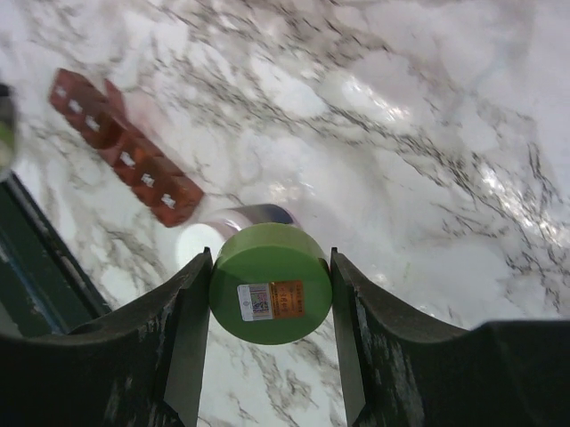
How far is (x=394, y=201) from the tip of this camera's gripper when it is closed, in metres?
0.122

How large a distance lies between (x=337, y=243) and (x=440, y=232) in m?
0.070

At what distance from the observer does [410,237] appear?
235mm

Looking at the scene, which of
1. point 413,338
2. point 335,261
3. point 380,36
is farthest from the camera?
point 380,36

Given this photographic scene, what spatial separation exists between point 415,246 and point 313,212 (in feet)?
0.248

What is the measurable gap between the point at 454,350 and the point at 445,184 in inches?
7.85

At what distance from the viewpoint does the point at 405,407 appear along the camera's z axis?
0.064 m

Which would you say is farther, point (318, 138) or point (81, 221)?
point (81, 221)

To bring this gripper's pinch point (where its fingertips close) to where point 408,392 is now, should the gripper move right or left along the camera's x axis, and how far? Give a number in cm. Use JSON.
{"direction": "right", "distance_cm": 2.7}

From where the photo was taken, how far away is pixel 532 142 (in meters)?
0.201

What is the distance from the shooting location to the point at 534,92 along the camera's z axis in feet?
0.649

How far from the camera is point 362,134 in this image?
0.794 feet

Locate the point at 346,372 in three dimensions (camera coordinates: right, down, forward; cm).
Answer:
(2.0, 5.3, 11.8)

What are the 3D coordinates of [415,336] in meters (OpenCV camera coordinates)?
(0.023, 0.022, 0.062)

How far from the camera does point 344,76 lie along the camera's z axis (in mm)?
243

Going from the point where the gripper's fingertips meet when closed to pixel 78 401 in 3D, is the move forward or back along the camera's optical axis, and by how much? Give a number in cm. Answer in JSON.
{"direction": "back", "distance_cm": 9.3}

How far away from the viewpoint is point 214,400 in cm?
32.3

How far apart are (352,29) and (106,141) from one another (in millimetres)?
235

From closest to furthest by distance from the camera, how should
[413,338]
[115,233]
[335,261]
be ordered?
1. [413,338]
2. [335,261]
3. [115,233]

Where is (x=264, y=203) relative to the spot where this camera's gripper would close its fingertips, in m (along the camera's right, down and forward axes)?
(-0.012, -0.029, 0.130)

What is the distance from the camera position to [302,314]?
0.469ft

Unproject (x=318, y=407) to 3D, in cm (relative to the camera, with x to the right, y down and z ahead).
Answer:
(2.5, 15.3, 27.6)

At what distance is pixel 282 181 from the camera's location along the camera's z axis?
0.889 ft

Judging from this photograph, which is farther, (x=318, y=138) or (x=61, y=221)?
(x=61, y=221)

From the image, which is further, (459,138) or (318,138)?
(318,138)

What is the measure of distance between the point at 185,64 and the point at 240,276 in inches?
9.26

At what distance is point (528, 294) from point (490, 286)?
2.1 centimetres
